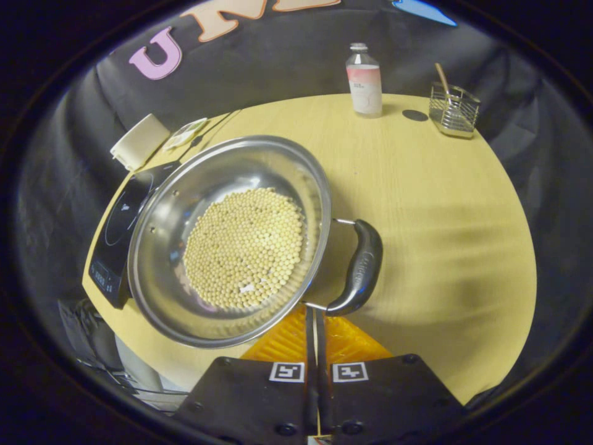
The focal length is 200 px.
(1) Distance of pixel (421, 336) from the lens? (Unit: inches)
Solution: Roughly 5.5in
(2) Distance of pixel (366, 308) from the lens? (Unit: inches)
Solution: Roughly 6.9in
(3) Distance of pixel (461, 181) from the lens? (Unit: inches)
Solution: Roughly 8.4in
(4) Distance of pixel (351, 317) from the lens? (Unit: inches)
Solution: Roughly 6.9in
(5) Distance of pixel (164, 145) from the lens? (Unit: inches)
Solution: Roughly 20.9in
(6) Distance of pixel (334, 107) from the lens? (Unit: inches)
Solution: Roughly 15.5in
